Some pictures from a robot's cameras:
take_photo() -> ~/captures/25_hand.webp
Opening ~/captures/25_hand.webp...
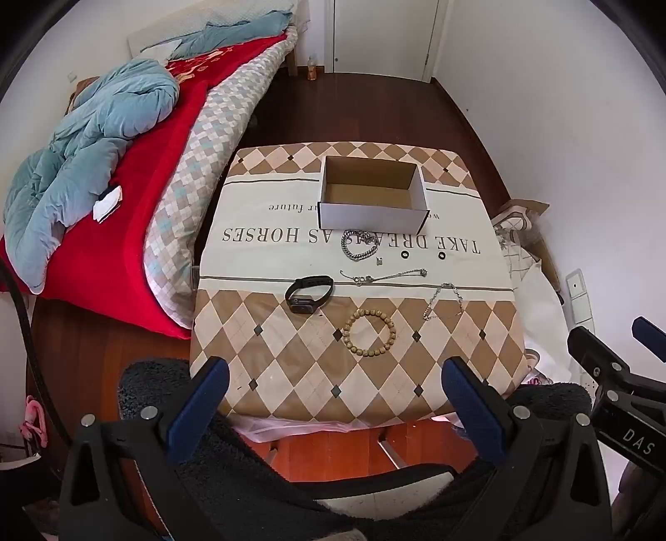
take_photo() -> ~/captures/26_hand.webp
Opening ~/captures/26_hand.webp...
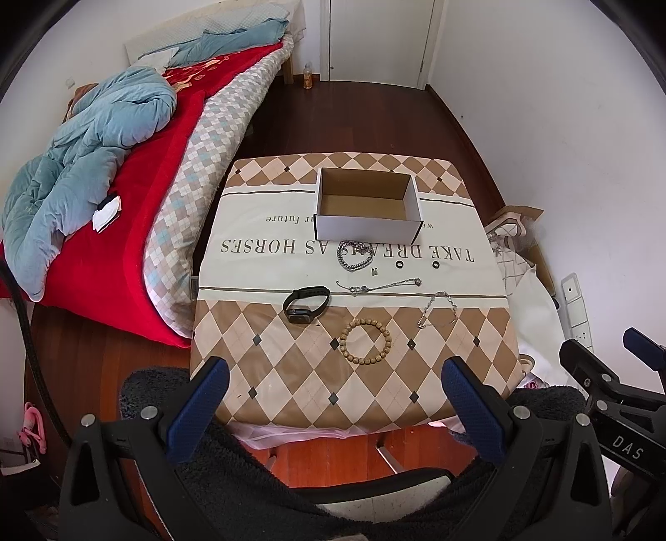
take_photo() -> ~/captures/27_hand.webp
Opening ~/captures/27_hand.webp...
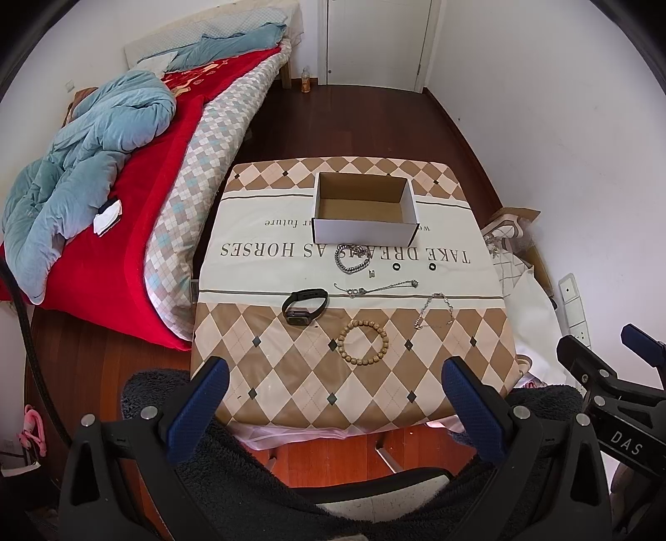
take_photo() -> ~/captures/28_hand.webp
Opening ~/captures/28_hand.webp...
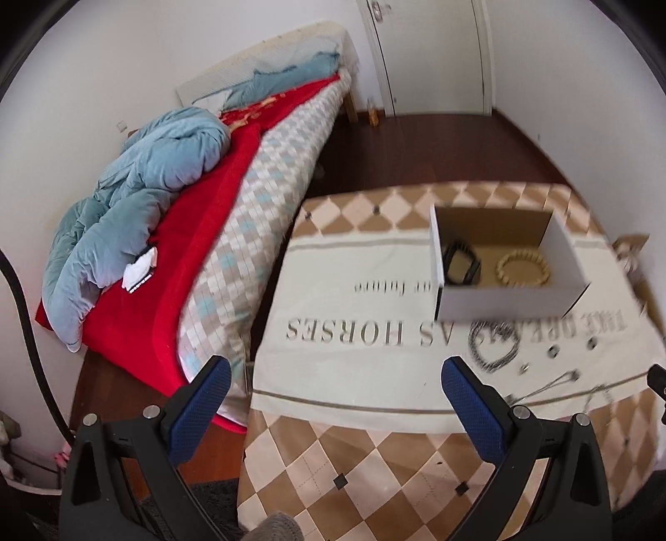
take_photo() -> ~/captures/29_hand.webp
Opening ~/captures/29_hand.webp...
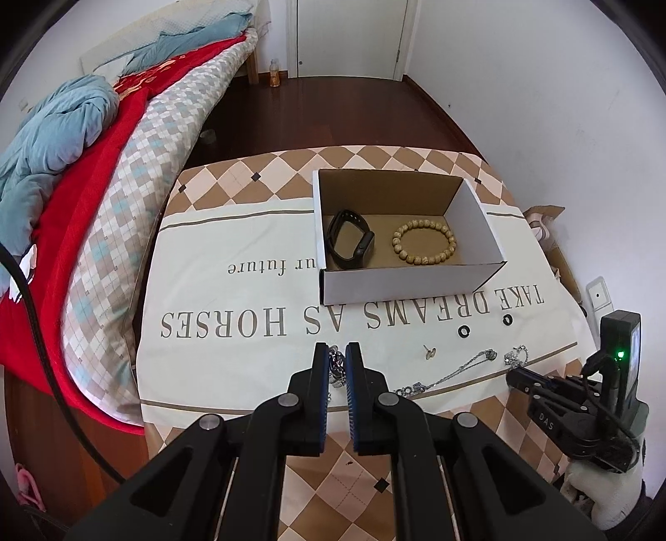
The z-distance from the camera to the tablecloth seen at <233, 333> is 23.7 cm.
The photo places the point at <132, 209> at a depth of 30.7 cm.
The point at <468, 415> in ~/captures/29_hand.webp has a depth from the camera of 6.7 cm.
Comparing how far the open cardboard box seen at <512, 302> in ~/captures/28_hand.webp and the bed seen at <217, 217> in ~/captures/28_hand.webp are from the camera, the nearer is the open cardboard box.
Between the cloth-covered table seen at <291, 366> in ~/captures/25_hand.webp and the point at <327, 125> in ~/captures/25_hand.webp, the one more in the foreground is the cloth-covered table seen at <291, 366> in ~/captures/25_hand.webp.
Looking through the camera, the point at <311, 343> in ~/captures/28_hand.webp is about 30.0 cm away.
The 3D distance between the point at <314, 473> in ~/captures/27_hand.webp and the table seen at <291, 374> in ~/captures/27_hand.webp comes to 52.8 cm.
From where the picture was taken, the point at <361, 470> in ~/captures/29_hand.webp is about 18.5 cm away.
